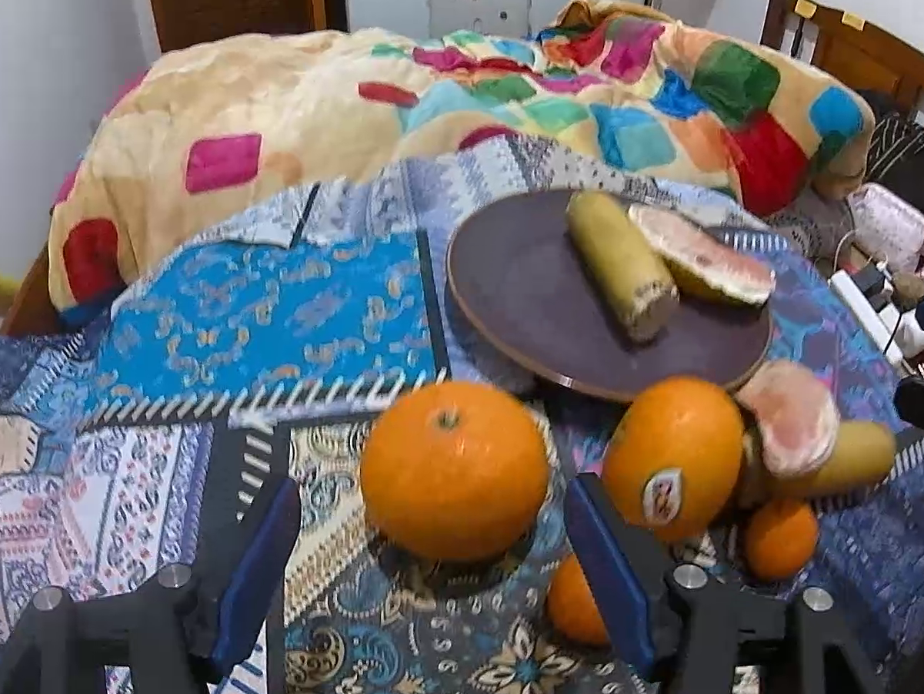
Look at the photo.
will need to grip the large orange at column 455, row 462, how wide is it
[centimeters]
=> 6.3cm
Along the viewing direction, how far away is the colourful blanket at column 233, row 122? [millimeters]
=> 495mm
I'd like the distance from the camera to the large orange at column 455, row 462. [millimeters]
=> 143mm
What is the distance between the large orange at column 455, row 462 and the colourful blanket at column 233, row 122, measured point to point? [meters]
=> 0.542m
